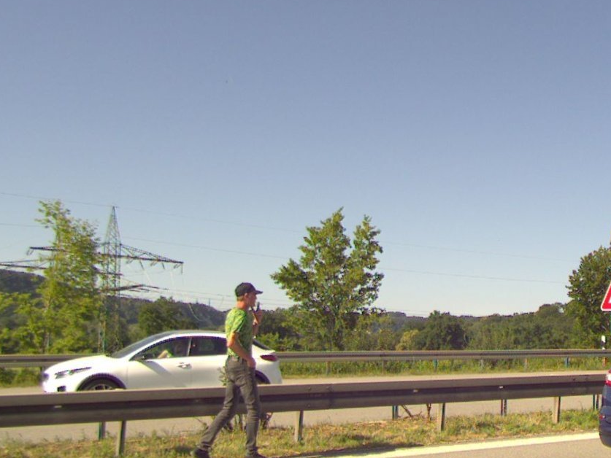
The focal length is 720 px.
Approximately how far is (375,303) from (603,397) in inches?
958

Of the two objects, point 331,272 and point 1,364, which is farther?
point 331,272

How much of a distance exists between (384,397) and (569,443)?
2.27 m

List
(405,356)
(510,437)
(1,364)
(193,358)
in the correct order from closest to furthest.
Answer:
(510,437), (193,358), (1,364), (405,356)

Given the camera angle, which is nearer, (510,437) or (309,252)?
(510,437)

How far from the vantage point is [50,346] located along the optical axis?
958 inches

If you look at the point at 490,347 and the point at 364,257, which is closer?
the point at 490,347

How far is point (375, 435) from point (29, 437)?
14.3 feet

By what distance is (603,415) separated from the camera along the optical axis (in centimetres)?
660

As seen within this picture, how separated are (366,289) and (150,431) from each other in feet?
66.5

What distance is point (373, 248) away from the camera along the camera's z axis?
30171mm

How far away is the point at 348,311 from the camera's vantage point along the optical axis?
30544 mm

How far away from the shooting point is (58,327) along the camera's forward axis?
23314mm

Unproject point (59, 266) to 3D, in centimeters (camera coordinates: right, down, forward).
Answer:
(-767, 123, 2442)

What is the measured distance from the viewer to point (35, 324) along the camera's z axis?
23.0 meters

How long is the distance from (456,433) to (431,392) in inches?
22.7

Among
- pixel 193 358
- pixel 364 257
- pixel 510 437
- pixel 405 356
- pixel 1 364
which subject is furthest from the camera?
pixel 364 257

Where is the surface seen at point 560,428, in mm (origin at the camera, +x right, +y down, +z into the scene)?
(3307, 2476, 8785)

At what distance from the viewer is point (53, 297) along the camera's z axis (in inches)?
929

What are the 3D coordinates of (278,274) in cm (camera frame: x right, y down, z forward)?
(-103, 177, 2954)

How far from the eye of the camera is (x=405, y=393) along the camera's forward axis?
337 inches

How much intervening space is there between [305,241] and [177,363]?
56.2ft

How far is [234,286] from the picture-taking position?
24.0ft
